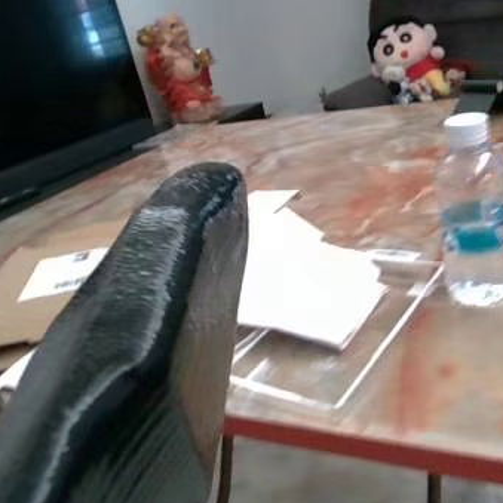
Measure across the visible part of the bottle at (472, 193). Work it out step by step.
Physical span ~ 13.8 cm
Opposite edges: (465, 113), (483, 306)
Span in the image = sqrt((483 - 465)**2 + (306 - 113)**2) = 194 px
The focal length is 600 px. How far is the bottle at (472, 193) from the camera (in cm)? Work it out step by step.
Distance = focal length * physical span / span in the image = 600 * 13.8 / 194 = 42.7 cm
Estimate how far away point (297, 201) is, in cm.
73.1
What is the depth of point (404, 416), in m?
0.342
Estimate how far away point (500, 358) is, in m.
0.375
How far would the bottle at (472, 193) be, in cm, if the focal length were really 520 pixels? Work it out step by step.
Distance = focal length * physical span / span in the image = 520 * 13.8 / 194 = 37.0 cm
